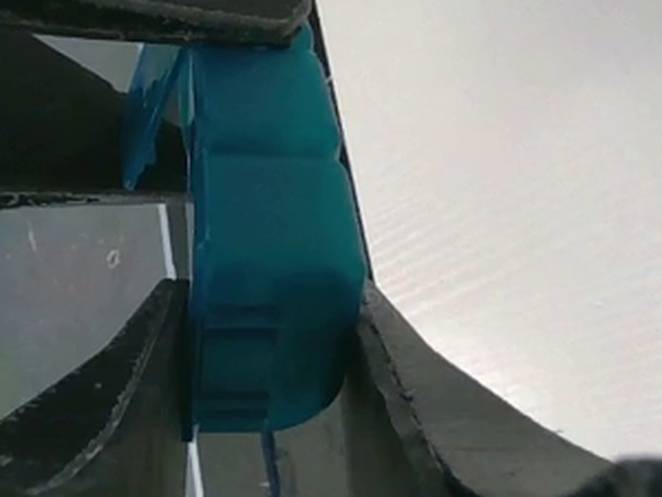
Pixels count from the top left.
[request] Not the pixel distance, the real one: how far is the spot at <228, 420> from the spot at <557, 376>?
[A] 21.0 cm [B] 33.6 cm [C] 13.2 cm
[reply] [A]
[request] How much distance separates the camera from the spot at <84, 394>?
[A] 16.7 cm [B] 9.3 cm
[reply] [B]
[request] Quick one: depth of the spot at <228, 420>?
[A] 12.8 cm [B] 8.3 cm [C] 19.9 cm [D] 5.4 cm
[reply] [A]
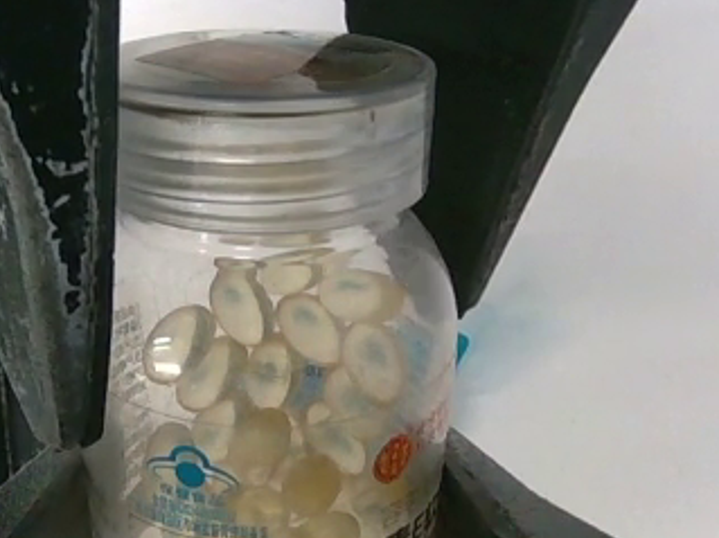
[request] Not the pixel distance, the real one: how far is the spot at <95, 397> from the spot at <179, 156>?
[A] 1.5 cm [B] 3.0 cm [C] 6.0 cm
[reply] [B]
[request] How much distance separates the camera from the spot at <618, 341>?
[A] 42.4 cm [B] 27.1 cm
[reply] [A]
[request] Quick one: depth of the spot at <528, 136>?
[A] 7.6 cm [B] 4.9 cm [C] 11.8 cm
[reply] [C]
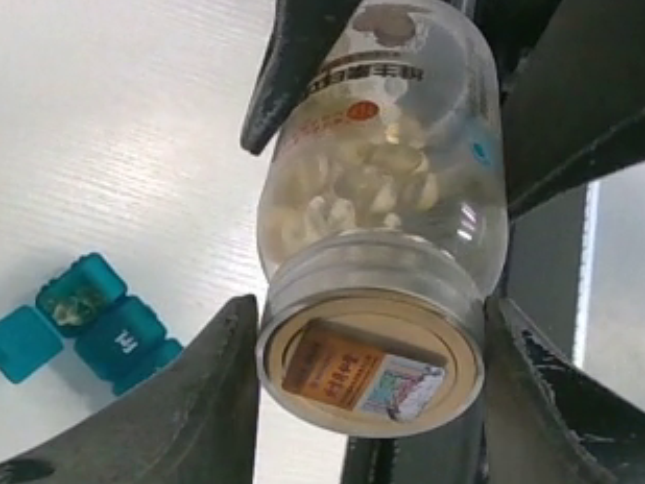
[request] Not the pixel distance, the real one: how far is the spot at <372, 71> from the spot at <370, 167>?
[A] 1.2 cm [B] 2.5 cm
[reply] [B]
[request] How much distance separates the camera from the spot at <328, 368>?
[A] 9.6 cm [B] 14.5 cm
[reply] [B]
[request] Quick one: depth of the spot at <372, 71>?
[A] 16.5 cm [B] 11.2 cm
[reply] [A]
